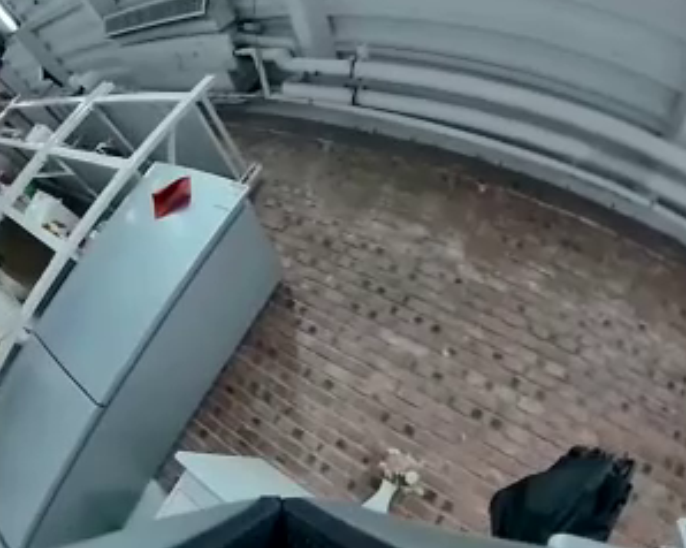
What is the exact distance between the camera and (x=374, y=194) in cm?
190.6

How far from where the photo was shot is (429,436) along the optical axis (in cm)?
126.1

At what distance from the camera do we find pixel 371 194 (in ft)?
6.265

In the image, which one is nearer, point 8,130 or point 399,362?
point 399,362

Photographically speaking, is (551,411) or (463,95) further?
(463,95)

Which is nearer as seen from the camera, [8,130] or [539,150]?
[539,150]

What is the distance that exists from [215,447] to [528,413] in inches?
51.53

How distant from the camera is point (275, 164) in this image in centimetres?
216.2

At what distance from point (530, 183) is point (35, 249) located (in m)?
3.196

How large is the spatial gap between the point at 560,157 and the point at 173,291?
6.028 ft

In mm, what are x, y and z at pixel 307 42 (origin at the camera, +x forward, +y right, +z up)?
(1981, -171, 1425)

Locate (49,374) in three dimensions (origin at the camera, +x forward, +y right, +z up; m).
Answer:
(0.891, -0.993, -0.319)

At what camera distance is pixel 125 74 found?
111.96 inches

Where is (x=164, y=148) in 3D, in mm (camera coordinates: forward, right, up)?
(1441, -790, 601)

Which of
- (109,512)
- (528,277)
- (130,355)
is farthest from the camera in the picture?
(528,277)

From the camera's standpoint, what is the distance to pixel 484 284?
5.111 feet

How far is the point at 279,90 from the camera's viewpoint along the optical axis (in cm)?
222.6

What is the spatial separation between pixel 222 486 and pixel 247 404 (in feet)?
2.167

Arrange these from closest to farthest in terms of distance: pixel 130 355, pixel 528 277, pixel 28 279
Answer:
pixel 130 355, pixel 528 277, pixel 28 279

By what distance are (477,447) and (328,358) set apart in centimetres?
70.7

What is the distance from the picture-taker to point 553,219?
1689 millimetres

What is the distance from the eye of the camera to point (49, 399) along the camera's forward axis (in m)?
0.844

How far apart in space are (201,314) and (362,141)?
1512mm
